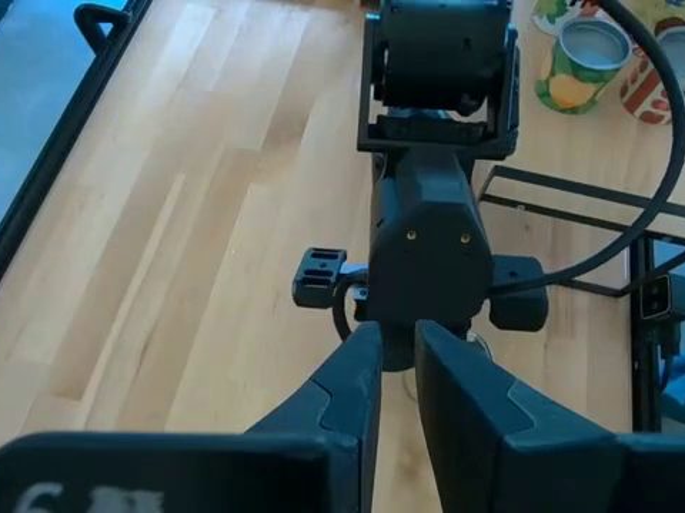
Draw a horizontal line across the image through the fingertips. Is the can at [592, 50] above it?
yes
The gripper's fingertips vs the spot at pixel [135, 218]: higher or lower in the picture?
lower
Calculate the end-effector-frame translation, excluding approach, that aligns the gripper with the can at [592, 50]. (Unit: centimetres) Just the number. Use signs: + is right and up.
+20.6, +9.4
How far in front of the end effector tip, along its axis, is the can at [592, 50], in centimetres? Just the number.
35.6
